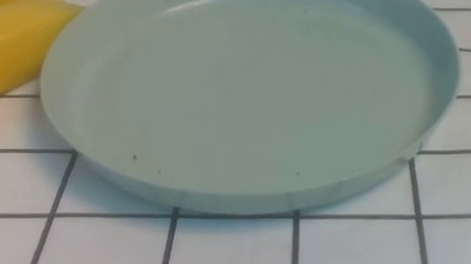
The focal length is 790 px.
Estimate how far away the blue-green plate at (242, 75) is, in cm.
36.1
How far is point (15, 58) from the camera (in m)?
0.379
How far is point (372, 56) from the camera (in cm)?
40.9
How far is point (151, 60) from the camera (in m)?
0.407
